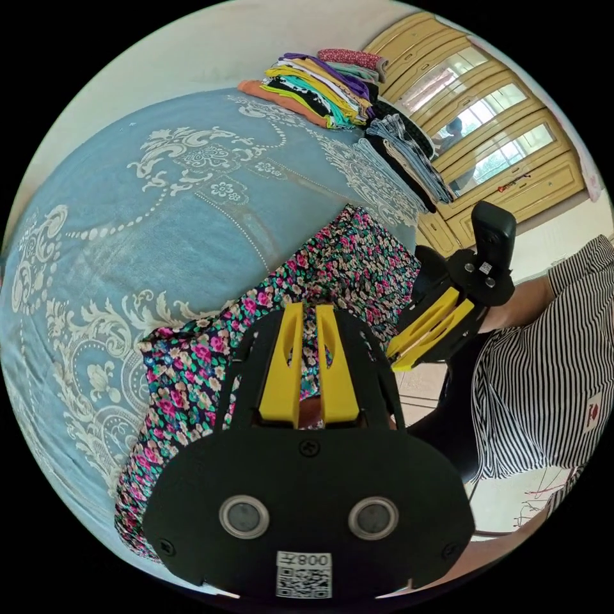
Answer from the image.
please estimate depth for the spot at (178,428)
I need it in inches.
5.5

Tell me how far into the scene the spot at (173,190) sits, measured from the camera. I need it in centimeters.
20.5

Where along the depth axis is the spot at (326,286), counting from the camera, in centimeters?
26.6

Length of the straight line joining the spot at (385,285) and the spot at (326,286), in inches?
5.5

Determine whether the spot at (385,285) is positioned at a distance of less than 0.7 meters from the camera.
yes

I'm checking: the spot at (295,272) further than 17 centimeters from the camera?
yes

